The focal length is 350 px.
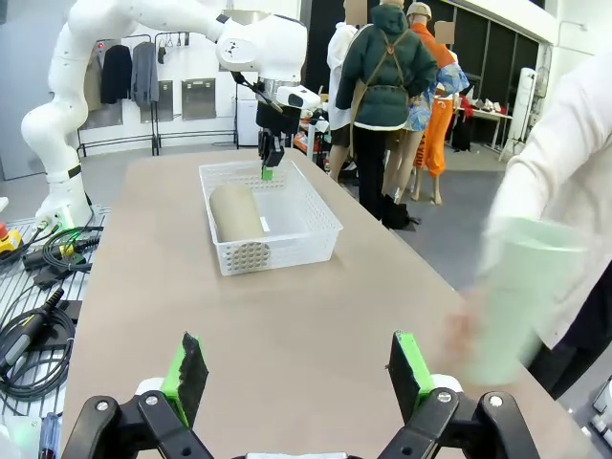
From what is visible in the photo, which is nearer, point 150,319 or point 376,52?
point 150,319

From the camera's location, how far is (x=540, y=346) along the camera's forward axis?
25.65 inches

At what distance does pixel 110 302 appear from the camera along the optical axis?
1.536 ft

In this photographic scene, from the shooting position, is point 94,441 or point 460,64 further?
point 460,64

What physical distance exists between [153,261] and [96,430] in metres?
0.53

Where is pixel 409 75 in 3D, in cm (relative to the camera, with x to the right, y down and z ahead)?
(62.1, -103.1, 189.8)

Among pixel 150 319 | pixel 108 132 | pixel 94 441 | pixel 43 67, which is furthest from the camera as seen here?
pixel 108 132

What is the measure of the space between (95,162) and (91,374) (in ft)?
12.63

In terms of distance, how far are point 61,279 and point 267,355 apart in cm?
61.5

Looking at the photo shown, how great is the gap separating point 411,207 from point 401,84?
1251mm

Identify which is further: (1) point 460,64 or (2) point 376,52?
(1) point 460,64

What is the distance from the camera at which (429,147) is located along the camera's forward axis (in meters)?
2.76

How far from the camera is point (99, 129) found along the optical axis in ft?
11.13

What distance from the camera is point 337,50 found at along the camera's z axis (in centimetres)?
203.6

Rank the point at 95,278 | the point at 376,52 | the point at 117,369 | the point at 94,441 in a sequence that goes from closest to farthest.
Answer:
the point at 94,441 → the point at 117,369 → the point at 95,278 → the point at 376,52

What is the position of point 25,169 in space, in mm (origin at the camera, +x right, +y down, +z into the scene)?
(-3158, -818, 2880)

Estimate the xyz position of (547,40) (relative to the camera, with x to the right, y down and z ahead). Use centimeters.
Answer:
(400.7, -339.7, 409.2)

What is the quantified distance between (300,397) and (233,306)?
17.8 cm

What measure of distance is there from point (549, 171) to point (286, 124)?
47.5 centimetres

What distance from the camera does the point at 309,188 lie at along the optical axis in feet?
2.23

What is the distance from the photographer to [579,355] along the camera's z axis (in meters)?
0.62

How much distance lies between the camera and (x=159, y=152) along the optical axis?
3.72 m

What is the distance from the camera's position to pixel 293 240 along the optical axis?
0.54 m
